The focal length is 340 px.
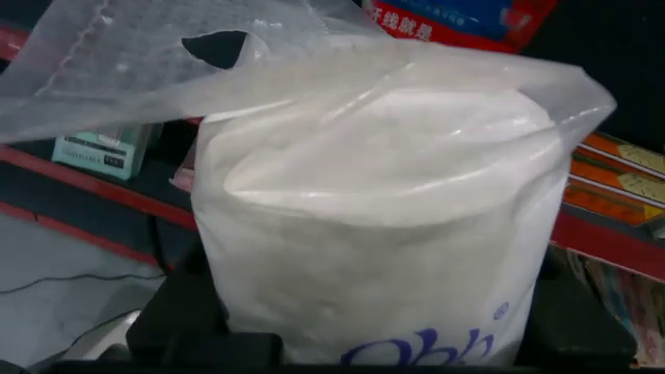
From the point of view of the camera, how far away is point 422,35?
0.285 meters

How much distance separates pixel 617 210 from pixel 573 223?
0.136 ft

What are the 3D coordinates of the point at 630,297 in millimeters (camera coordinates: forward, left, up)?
(762, -675, -253)

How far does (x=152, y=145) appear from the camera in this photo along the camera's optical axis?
2.691 ft

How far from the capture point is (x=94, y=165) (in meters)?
0.768

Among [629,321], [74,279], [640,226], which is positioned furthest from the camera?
[74,279]

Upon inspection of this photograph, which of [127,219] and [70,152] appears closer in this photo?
[70,152]

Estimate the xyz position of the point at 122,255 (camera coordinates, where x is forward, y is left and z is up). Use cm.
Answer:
(111.5, 69.9, -23.0)

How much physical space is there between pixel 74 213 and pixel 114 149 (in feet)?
1.712

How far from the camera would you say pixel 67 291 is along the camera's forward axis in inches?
42.13

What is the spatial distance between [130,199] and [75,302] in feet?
1.839

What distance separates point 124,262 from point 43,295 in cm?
24.4

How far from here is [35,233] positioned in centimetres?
111.4

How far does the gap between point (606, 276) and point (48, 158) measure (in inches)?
52.35

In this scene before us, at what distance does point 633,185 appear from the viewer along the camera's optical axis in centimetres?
33.4

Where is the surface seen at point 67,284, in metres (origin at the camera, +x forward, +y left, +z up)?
(1.077, 0.855, -0.316)

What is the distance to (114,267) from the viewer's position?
1.112 m

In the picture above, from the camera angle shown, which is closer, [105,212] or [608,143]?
[608,143]

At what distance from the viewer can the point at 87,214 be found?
1104 millimetres

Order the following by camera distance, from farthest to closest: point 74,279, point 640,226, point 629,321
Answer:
1. point 74,279
2. point 629,321
3. point 640,226

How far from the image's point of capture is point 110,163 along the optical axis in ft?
2.507

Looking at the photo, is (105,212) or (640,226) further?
(105,212)

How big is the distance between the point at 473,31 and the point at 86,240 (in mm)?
1295
